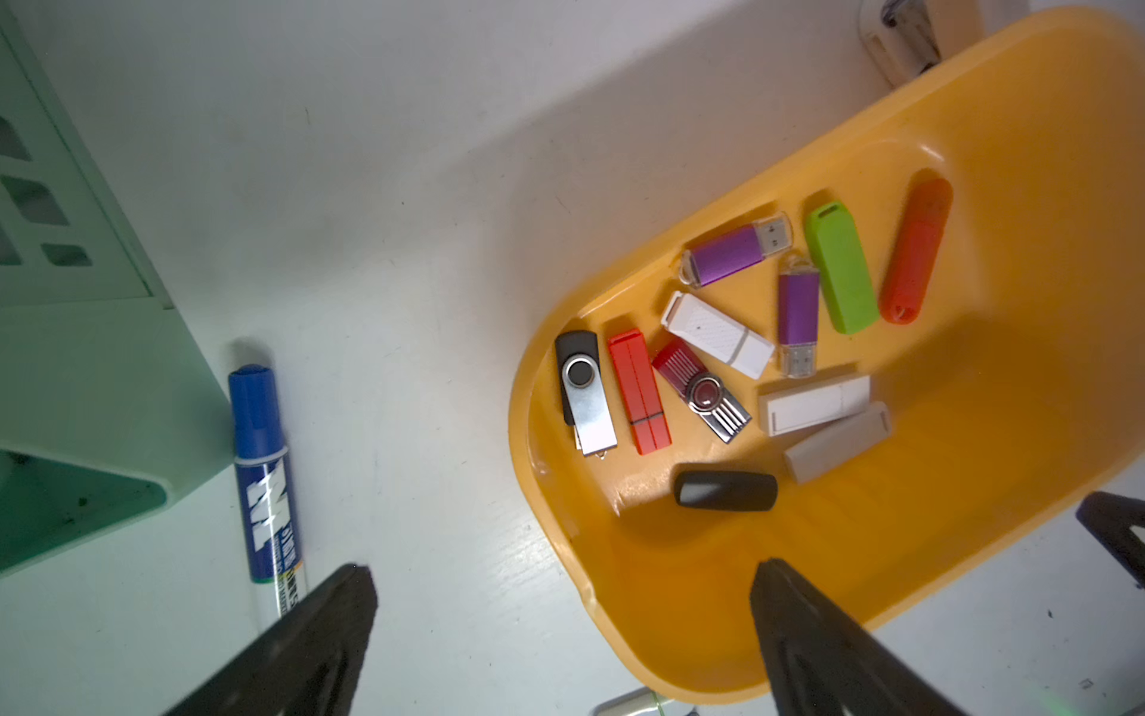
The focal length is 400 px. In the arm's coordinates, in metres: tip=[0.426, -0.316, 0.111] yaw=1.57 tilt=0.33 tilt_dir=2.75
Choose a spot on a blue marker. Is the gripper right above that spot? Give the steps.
Blue marker: pixel (263, 460)
Spot straight below the gripper: (555, 504)
Gap right in the picture ≈ -0.114 m
Gap up in the picture ≈ 0.000 m
Picture right, in the arm's axes = (cos(yaw), sin(yaw)) = (cos(1.57), sin(1.57)) = (0.001, 1.000)
Picture up, in the arm's axes = (-sin(yaw), cos(yaw)) = (-1.000, 0.001)
Move = gap right × picture right + gap up × picture up = -0.114 × (0.001, 1.000) + 0.000 × (-1.000, 0.001) = (0.000, -0.114) m
New position = tip + move = (0.426, -0.316) + (0.000, -0.114) = (0.426, -0.430) m
Length of the move = √(0.000² + (-0.114)²) = 0.114 m
Lined up (within 0.02 m)? 0.114 ≥ 0.02, so no
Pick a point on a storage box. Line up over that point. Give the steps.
Storage box: pixel (1023, 124)
Spot straight below the gripper: (555, 504)
Gap right in the picture ≈ 0.181 m
Gap up in the picture ≈ 0.118 m
Picture right, in the arm's axes = (cos(yaw), sin(yaw)) = (cos(1.57), sin(1.57)) = (0.001, 1.000)
Picture up, in the arm's axes = (-sin(yaw), cos(yaw)) = (-1.000, 0.001)
Move = gap right × picture right + gap up × picture up = 0.181 × (0.001, 1.000) + 0.118 × (-1.000, 0.001) = (-0.118, 0.181) m
New position = tip + move = (0.426, -0.316) + (-0.118, 0.181) = (0.308, -0.135) m
Length of the move = √((-0.118)² + 0.181²) = 0.216 m
Already lined up (within 0.02 m)? 0.216 ≥ 0.02, so no
